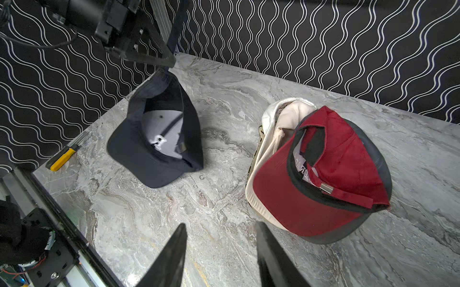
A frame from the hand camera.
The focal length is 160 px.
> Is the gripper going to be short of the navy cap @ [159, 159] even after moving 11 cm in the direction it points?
Yes
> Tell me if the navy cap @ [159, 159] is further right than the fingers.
No
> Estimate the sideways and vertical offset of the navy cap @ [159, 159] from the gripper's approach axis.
Left: 14.4 cm / down: 10.9 cm
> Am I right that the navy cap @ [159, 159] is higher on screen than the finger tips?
Yes
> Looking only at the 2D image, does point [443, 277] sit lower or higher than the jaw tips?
Lower
